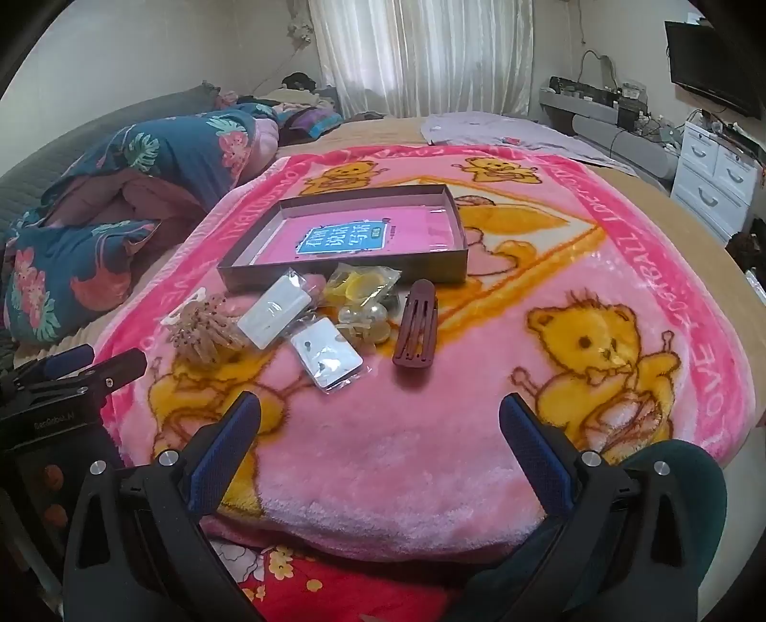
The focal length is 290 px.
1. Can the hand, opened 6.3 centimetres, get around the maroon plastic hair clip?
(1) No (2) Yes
2
